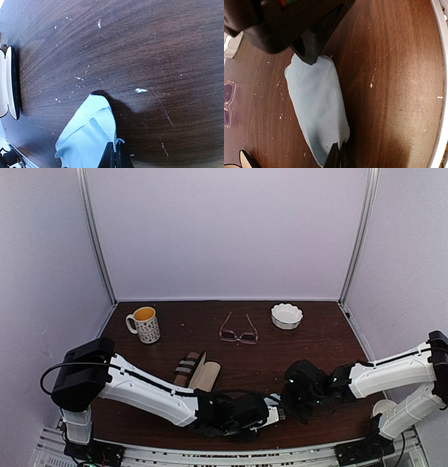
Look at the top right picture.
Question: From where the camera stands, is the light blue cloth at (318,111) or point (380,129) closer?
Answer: point (380,129)

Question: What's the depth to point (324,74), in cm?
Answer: 12.1

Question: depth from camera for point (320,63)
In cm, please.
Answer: 12.5

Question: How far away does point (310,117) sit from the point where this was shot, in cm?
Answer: 12.2

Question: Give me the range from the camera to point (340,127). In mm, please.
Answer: 105

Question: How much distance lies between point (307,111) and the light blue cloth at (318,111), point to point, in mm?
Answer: 15

